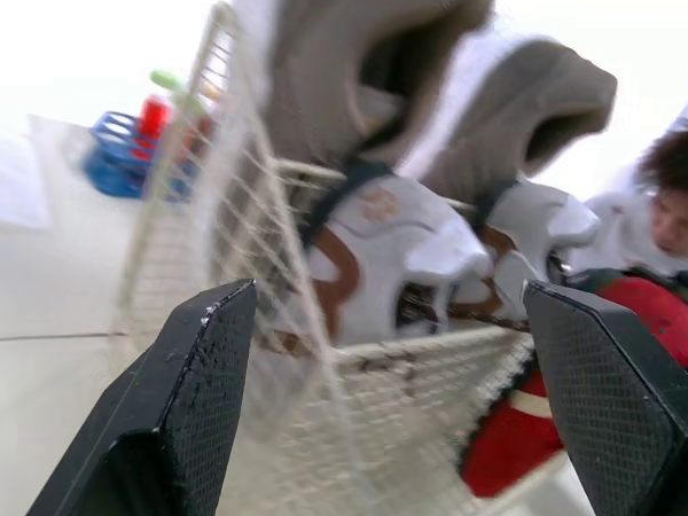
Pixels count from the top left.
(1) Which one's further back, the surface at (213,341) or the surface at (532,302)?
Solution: surface at (532,302)
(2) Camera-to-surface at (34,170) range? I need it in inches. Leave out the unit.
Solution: 17.0
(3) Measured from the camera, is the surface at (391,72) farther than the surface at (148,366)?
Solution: yep
